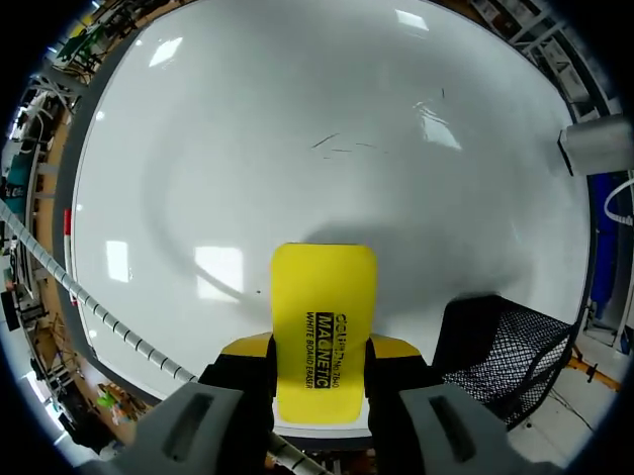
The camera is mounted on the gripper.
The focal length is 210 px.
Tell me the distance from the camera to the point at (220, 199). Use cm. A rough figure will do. About 14 centimetres.
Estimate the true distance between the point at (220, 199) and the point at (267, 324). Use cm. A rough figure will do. About 10 centimetres.
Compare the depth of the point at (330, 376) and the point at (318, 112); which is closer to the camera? The point at (330, 376).
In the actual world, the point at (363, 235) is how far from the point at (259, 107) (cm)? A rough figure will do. About 13 centimetres.
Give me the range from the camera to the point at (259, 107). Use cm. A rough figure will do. About 14 centimetres.
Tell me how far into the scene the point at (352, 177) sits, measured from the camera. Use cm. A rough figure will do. About 14 centimetres.
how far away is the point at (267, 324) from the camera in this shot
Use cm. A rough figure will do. About 14 centimetres.
